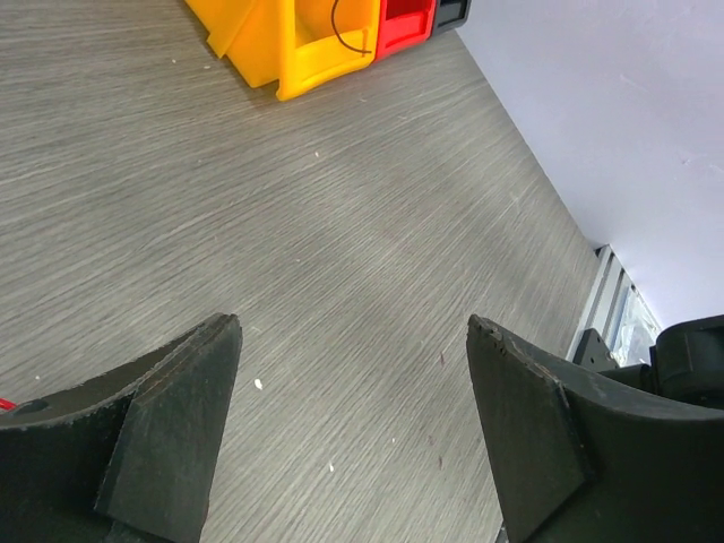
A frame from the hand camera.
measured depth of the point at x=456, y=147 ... 465 millimetres
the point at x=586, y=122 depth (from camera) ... 587 millimetres
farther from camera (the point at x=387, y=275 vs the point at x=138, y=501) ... the point at x=387, y=275
